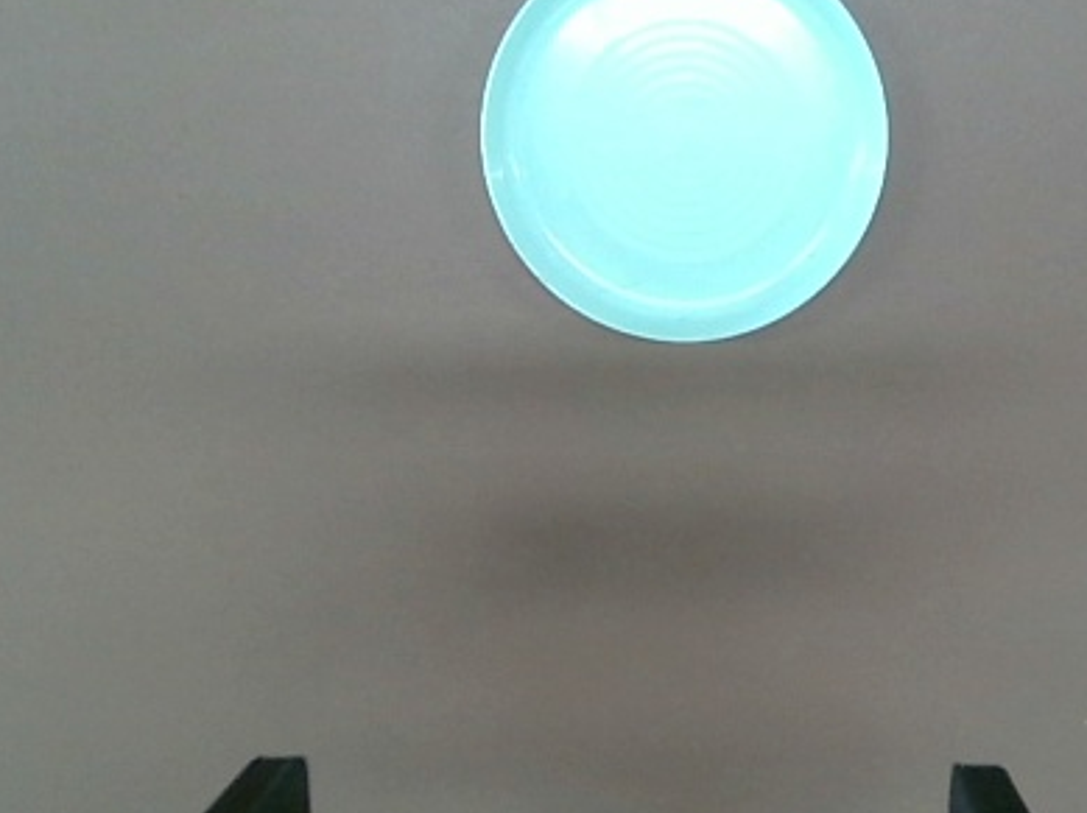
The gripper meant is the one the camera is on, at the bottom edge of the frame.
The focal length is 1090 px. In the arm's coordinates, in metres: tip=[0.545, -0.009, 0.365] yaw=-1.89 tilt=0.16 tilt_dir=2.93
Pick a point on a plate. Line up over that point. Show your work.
Plate: pixel (683, 107)
Where the gripper would land: (665, 322)
Gap right in the picture: about 0.011 m
Gap up in the picture: about 0.100 m
Picture right, in the arm's axes = (cos(yaw), sin(yaw)) = (cos(-1.89), sin(-1.89)) = (-0.314, -0.949)
Picture up, in the arm's axes = (-sin(yaw), cos(yaw)) = (0.949, -0.314)
Move = gap right * picture right + gap up * picture up = 0.011 * (-0.314, -0.949) + 0.100 * (0.949, -0.314) = (0.091, -0.042) m
Target = tip + move = (0.545, -0.009) + (0.091, -0.042) = (0.636, -0.051) m
Distance to move = sqrt(0.091^2 + (-0.042)^2) = 0.100 m
Lined up already (within 0.02 m)? 0.100 >= 0.02, so no
